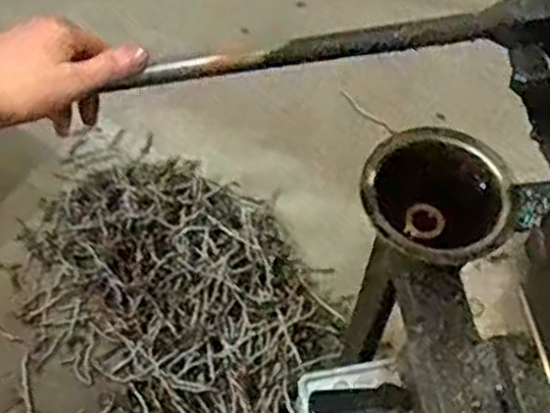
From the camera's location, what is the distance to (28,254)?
4.757 feet

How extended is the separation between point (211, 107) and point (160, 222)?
344mm

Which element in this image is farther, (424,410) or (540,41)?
(424,410)

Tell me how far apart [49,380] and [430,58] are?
1.013 meters

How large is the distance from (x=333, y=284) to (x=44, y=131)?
0.622 metres

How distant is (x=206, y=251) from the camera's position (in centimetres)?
132.6

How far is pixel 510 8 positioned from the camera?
54.0 centimetres

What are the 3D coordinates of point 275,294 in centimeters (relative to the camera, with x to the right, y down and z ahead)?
(0.2, 15.6, 135.8)

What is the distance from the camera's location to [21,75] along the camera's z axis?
0.482m

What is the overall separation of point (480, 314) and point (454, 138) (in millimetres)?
158

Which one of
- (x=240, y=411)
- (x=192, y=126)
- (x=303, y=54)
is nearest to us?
(x=303, y=54)

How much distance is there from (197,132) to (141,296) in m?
0.416

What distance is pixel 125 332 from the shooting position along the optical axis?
138.6 cm

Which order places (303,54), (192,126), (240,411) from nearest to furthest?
(303,54) → (240,411) → (192,126)

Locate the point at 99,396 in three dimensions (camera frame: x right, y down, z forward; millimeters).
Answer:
(-306, 331, 1328)

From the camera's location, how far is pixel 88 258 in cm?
143.0

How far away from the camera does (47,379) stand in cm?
134.4

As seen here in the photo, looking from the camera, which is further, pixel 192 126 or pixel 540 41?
pixel 192 126

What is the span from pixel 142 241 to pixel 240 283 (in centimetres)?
19.7

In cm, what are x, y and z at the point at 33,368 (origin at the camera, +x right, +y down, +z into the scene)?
(-42.5, 28.5, 134.7)

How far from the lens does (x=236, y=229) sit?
4.593 ft

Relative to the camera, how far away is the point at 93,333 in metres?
1.387

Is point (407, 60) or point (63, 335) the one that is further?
point (407, 60)
